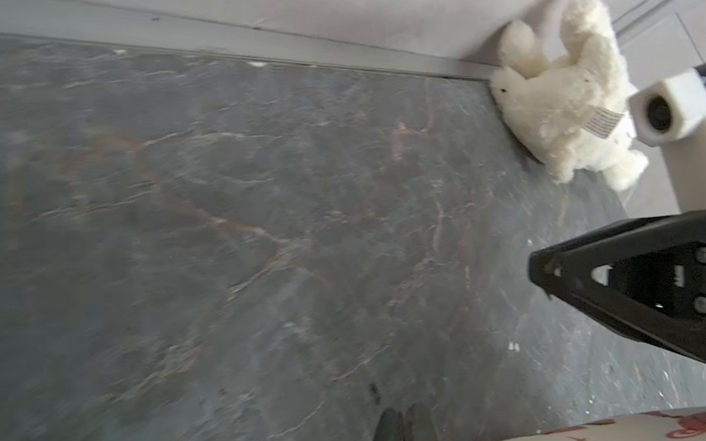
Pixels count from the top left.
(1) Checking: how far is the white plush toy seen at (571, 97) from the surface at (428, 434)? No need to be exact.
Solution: 36 cm
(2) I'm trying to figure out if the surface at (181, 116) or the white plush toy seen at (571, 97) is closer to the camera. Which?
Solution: the surface at (181, 116)
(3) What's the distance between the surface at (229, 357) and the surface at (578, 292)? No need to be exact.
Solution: 15 cm
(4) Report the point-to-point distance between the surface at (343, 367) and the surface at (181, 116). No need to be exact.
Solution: 13 cm
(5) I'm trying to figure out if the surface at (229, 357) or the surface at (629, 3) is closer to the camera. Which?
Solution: the surface at (229, 357)
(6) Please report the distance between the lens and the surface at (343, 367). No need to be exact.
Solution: 19 cm
